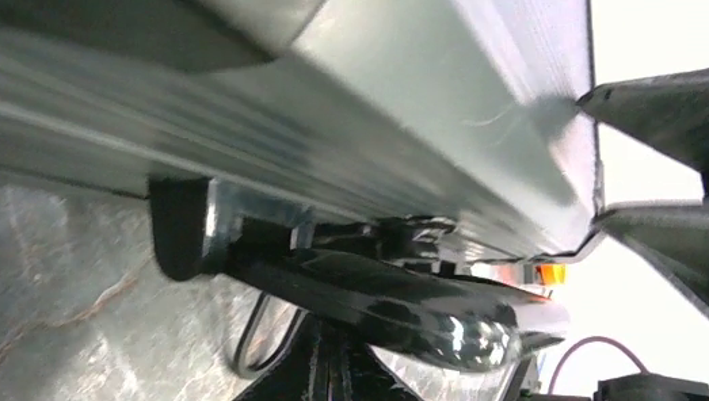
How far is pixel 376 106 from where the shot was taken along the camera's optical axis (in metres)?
0.069

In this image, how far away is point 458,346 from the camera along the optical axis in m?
0.089

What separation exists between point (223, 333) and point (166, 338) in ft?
0.080

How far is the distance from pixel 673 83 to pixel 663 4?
0.528 m

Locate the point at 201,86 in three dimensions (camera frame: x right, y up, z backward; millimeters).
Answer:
(-16, 12, -61)

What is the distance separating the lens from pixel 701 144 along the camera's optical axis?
24.6 centimetres

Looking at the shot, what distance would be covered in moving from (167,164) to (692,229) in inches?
6.90

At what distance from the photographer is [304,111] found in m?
0.069

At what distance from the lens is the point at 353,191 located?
116 mm

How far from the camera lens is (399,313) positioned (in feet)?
0.301

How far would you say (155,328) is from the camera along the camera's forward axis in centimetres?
15.5

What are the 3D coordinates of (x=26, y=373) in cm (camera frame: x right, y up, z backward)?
(-7.1, -3.7, -12.1)

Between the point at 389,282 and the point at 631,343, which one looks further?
the point at 631,343

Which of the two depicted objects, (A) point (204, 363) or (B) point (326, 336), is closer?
(B) point (326, 336)

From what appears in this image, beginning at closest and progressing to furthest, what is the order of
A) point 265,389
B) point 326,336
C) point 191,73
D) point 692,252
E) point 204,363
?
point 191,73
point 265,389
point 326,336
point 204,363
point 692,252

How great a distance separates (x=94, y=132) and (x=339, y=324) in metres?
0.050

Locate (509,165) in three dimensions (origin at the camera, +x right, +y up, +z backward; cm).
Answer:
(3.1, 0.7, -11.9)

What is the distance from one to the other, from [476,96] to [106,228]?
0.101 metres

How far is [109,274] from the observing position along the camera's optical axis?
0.471ft

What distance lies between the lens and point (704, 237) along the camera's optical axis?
0.200 meters

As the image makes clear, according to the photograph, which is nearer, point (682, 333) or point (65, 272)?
point (65, 272)

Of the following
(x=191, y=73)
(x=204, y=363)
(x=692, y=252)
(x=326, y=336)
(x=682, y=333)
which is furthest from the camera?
(x=682, y=333)
